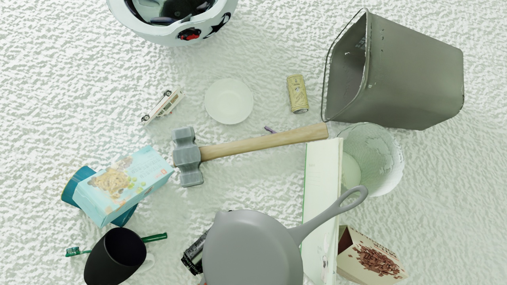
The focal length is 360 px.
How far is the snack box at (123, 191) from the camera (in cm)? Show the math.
Opposite edges: (83, 211), (161, 155)
Real size ≈ 17.5 cm
Apparent size = √((161 - 83)² + (211 - 155)²) = 96 px
Depth = focal length · real size / apparent size = 360 · 17.5 / 96 = 65.6 cm
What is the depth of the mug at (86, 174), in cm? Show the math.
Opposite edges: (69, 180), (130, 218)
Real size ≈ 13.7 cm
Apparent size = √((130 - 69)² + (218 - 180)²) = 72 px
Depth = focal length · real size / apparent size = 360 · 13.7 / 72 = 68.5 cm
